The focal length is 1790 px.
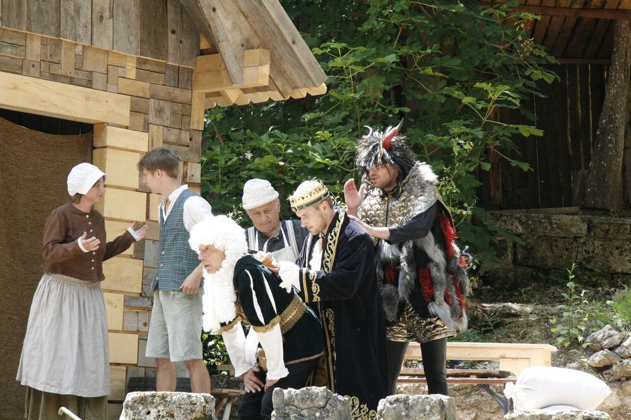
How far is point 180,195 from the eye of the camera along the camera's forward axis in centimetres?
1119

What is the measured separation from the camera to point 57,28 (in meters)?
11.7

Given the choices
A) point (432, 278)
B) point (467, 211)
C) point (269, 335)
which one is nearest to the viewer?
point (269, 335)

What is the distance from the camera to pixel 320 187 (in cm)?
941

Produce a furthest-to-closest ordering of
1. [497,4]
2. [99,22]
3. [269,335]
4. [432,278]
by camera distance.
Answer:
[497,4]
[99,22]
[432,278]
[269,335]

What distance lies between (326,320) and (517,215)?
11.7m

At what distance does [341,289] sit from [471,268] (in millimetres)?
10308

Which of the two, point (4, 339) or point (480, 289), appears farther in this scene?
point (480, 289)

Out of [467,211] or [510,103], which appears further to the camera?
[510,103]

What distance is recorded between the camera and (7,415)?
12.2 metres

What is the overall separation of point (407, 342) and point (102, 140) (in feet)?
9.88

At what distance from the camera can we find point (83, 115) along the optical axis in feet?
39.1

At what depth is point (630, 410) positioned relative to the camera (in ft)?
48.6

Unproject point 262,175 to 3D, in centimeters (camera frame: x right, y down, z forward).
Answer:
(-48, -31, 1623)

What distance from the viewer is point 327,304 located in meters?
9.68

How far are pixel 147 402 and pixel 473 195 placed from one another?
11425 mm

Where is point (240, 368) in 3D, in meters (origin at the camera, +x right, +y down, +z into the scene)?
(-0.39, 0.83, 9.36)

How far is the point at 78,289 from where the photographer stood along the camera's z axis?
10859 millimetres

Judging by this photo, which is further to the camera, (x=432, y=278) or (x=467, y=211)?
(x=467, y=211)

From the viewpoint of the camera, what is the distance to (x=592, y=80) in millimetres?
23984

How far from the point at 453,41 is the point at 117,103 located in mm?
6852

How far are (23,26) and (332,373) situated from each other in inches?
135

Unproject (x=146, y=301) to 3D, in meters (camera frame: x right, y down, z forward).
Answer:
(-1.16, 0.63, 12.28)
